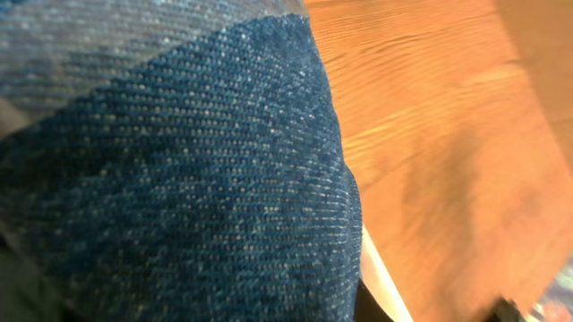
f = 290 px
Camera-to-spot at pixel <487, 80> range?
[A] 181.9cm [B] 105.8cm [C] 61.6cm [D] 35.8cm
C
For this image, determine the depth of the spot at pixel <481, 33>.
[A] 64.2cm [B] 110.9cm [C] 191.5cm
A
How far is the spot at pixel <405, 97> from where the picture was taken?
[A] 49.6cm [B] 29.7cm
A
